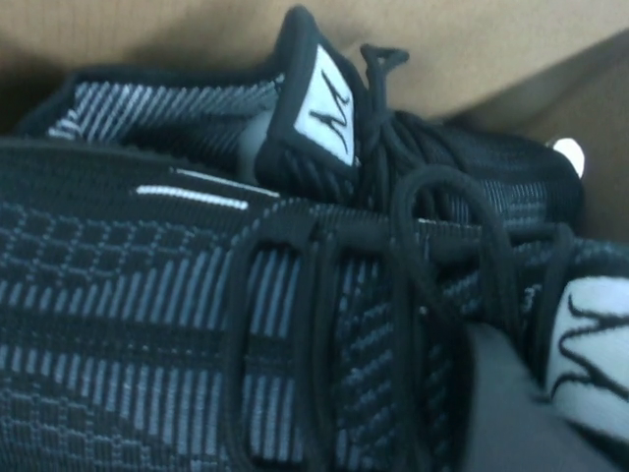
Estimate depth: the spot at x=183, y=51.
~21.7 centimetres
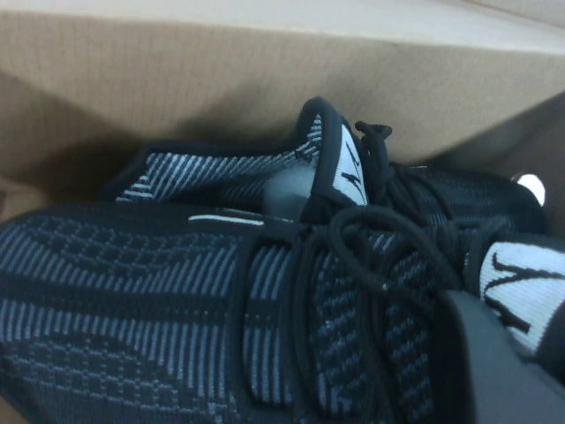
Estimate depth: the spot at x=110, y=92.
~22.0 centimetres
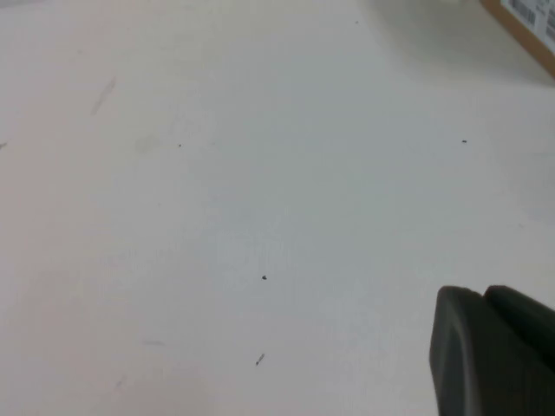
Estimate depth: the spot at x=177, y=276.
~30.4 centimetres
